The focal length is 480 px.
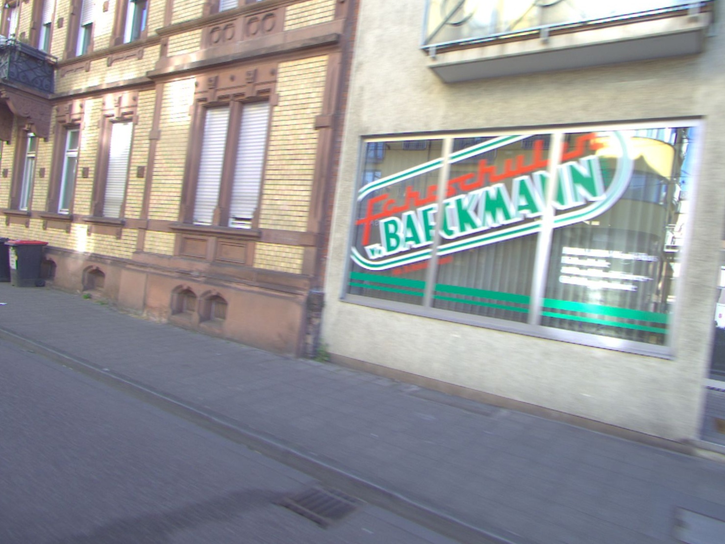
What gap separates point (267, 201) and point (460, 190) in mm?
3146

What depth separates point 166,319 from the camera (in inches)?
352

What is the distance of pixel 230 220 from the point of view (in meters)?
8.68

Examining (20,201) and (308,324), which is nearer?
(308,324)

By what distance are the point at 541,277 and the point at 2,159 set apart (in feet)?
53.5

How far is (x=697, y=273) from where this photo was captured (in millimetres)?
4553

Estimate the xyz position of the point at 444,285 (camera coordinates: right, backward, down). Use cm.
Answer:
(114, -658, 17)

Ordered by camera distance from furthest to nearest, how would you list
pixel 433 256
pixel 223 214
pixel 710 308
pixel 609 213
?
pixel 223 214
pixel 433 256
pixel 609 213
pixel 710 308

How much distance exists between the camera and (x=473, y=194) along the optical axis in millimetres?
6046

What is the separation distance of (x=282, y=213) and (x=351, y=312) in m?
1.94

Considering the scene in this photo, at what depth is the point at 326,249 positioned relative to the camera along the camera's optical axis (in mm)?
7257

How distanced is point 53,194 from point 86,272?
284 centimetres

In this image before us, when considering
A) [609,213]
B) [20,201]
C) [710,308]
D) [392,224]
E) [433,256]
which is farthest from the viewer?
[20,201]

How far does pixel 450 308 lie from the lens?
651 cm

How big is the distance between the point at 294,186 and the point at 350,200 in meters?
1.01

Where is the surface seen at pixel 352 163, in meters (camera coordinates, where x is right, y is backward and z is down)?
(-0.14, -7.13, -1.53)

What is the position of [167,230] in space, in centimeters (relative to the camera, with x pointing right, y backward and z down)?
(-367, -935, -75)

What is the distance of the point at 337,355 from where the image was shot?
702 centimetres

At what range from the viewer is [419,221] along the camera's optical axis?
6.54 metres

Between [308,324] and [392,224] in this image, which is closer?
[392,224]

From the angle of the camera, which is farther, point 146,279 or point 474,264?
point 146,279

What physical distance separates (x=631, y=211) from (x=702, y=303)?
4.22 feet

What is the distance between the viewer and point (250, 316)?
7.68m
